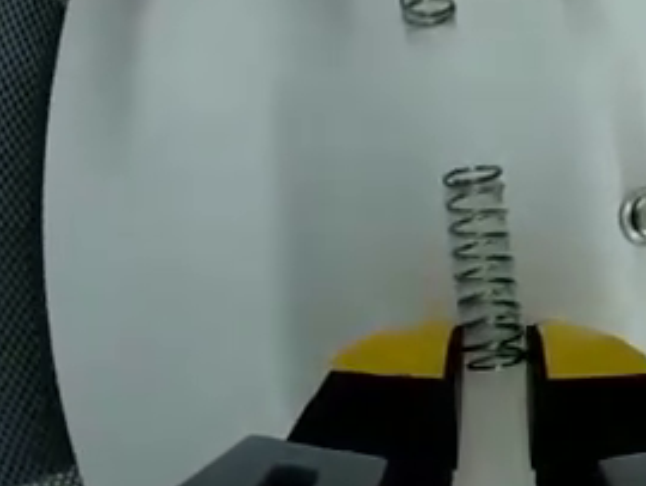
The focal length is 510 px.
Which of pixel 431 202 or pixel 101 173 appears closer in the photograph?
pixel 431 202

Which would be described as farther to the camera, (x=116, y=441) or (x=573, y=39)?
(x=116, y=441)

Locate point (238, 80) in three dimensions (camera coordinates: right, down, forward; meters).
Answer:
(-0.028, -0.049, 0.153)

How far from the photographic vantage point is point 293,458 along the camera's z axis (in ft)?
0.240

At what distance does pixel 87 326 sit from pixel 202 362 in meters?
0.049

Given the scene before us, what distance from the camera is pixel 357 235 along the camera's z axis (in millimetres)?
139

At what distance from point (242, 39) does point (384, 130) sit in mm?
57

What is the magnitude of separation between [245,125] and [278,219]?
0.030 metres

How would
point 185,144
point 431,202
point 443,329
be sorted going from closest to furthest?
point 443,329
point 431,202
point 185,144

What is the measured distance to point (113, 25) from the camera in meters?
0.172

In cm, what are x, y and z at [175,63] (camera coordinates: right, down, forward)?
(-5.3, -5.6, 16.1)

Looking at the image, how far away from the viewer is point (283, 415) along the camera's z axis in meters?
0.144

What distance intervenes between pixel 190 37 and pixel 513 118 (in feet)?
0.361

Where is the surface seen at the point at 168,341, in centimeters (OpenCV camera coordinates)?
(-5.0, 3.3, 15.6)

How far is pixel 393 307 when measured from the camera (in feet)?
0.446

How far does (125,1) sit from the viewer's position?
0.172 metres

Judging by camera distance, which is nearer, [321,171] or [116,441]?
[321,171]

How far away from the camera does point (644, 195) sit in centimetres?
11.4

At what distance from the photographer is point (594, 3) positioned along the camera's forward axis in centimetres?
12.1

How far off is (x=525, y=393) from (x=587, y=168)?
64 mm

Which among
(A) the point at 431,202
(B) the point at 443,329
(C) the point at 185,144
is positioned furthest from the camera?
(C) the point at 185,144

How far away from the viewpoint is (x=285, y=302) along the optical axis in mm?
145

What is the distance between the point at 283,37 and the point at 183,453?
13.8 cm
